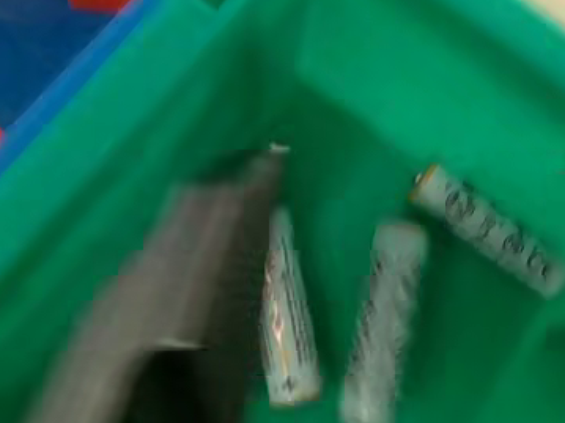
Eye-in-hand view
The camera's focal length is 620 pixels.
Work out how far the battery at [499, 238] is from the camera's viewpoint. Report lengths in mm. 177 millimetres
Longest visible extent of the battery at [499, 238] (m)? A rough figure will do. 0.05 metres
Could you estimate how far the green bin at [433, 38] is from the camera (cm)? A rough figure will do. 13 centimetres
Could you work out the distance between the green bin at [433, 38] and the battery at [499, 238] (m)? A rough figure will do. 0.07 metres
